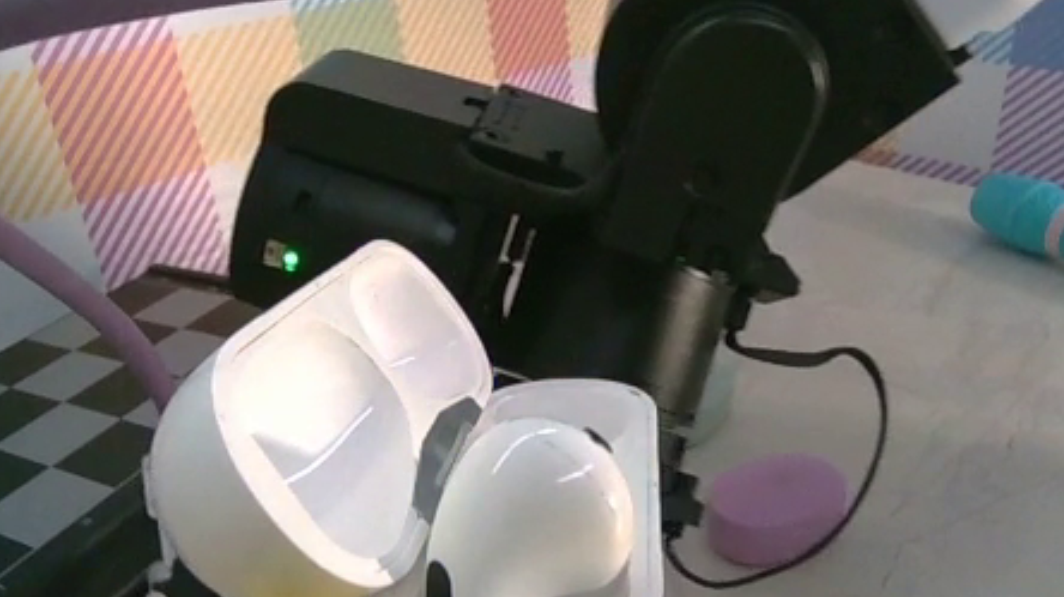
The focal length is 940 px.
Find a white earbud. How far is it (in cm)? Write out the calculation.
Pixel: (533, 519)
Endpoints: (432, 529), (631, 529)
Span in the image = 631 − 432 = 199 px
Real span ≈ 1.5 cm
Depth = focal length × real span ÷ span in the image = 940 × 1.5 ÷ 199 = 7.1 cm
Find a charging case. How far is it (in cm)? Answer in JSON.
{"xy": [310, 444], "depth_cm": 7.3}
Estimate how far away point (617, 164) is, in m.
0.20
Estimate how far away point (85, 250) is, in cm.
60.9
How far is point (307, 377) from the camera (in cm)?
7.6
